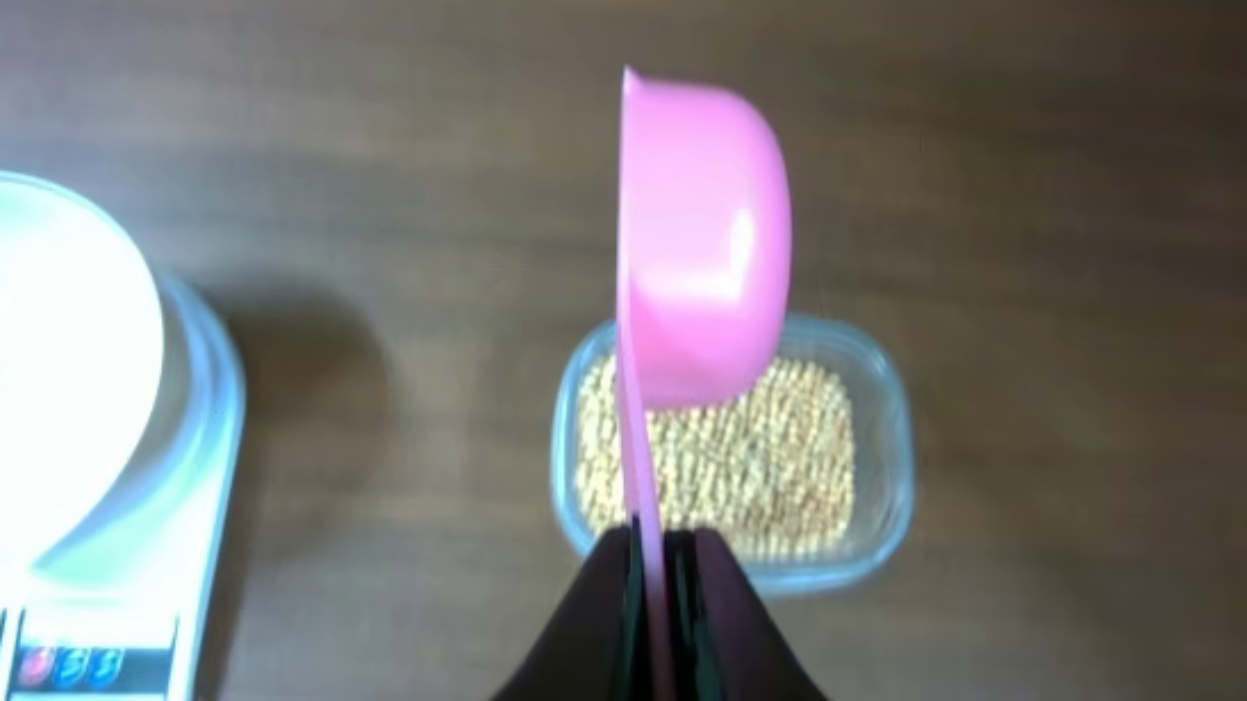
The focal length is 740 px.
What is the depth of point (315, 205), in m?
0.420
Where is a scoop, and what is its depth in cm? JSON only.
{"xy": [704, 237], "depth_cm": 11.5}
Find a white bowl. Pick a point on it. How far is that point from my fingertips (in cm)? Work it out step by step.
Where the fingertips would meet: pixel (662, 561), depth ≈ 9.5 cm
White bowl: pixel (51, 301), depth ≈ 33.7 cm
Forward = object depth - fingertip depth = 33.7 - 9.5 = 24.2 cm
Right of the fingertips ≈ -28.3 cm
Down from the fingertips ≈ -2.9 cm
Straight-line distance = √(forward² + right² + down²) = √(24.2² + (-28.3)² + (-2.9)²) = 37.3 cm
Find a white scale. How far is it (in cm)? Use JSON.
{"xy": [76, 629], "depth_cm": 32.4}
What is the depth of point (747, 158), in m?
0.121
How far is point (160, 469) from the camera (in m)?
0.321
